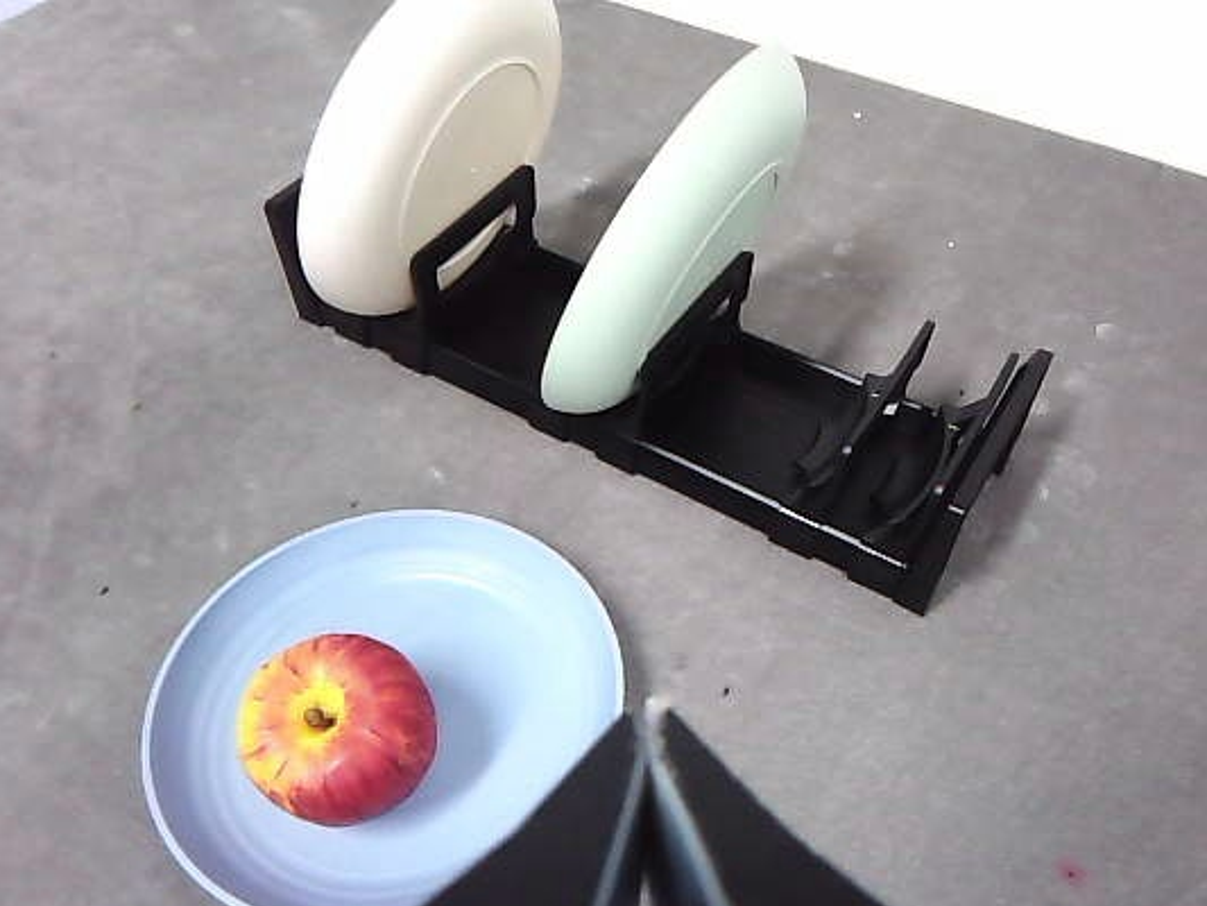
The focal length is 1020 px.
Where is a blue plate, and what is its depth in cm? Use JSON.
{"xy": [501, 624], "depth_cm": 47.8}
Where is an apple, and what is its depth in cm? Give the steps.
Location: (334, 719)
Opposite edges: (294, 646), (378, 814)
Apparent span = √((378 - 294)² + (814 - 646)²) = 188 px
Actual span ≈ 7.3 cm
Depth = focal length × actual span / apparent span = 1020 × 7.3 / 188 = 39.6 cm
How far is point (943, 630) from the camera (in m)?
0.482
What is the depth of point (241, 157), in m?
0.699
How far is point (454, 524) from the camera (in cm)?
49.0
